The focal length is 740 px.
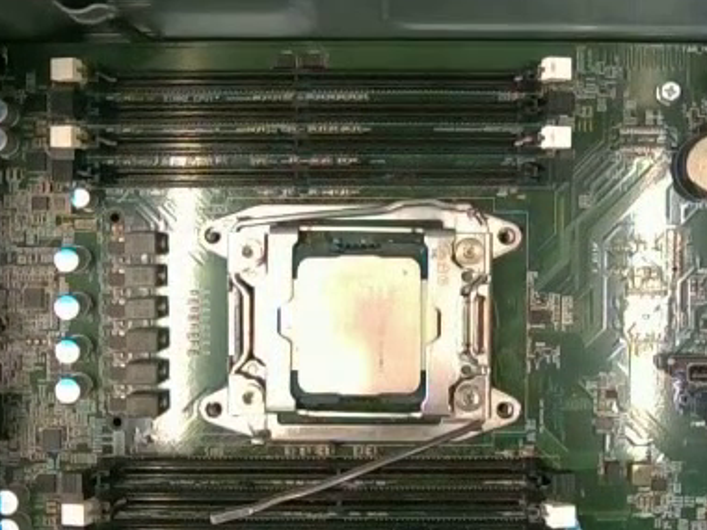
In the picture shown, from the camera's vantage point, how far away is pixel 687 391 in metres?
0.236

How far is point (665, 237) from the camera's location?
0.236m

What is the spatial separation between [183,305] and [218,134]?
5.6 cm

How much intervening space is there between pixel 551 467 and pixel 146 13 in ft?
0.625

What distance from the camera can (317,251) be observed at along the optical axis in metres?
0.236

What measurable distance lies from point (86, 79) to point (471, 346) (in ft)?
0.477

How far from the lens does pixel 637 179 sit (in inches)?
9.29

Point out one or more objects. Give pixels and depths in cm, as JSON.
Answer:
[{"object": "socketed cpu", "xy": [356, 328], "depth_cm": 23.2}]

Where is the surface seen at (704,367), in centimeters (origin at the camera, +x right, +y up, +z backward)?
(11.0, -3.2, -22.6)

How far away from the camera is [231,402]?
237 mm

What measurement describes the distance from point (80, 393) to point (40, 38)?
0.380ft

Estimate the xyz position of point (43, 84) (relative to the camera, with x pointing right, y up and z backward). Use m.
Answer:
(-0.101, 0.059, -0.245)

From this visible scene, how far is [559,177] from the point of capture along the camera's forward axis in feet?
0.730

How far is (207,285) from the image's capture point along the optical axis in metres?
0.242

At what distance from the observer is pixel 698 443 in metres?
0.236
